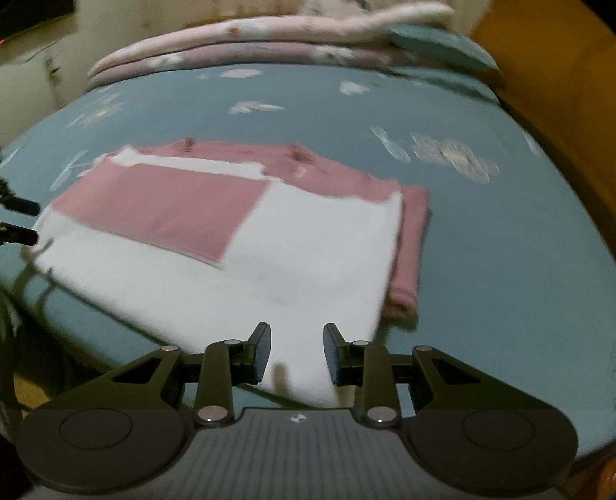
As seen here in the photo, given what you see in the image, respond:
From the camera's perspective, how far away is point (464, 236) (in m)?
0.277

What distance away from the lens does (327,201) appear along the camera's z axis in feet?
0.956

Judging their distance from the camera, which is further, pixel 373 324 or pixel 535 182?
pixel 535 182

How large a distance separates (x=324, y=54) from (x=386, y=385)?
114.1cm

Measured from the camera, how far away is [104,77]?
105.5 cm

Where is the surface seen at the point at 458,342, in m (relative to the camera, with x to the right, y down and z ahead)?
(0.128, 0.061, 0.197)

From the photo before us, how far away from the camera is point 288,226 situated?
262 mm

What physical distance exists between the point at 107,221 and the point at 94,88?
158.5 cm

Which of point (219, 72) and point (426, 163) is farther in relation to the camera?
point (219, 72)

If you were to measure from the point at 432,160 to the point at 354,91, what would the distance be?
1.175ft

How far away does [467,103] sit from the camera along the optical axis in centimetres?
66.9

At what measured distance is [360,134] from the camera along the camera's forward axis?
1.448ft

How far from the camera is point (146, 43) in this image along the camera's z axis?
964 millimetres

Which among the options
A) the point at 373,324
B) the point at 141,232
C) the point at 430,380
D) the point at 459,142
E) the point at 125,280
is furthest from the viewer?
the point at 459,142

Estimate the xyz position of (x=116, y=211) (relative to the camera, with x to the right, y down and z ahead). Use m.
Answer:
(-0.206, -0.061, 0.277)

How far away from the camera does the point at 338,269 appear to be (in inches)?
9.20

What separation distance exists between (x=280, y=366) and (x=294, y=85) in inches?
28.12

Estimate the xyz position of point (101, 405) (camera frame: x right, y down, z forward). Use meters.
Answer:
(-0.047, 0.034, 0.051)

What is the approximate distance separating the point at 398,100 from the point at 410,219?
1.651 ft

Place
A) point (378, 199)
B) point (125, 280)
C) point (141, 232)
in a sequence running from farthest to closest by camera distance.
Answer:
point (378, 199) > point (141, 232) > point (125, 280)

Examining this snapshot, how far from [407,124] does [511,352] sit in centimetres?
46.4

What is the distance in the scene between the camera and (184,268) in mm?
235

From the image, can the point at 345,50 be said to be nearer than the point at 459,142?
No
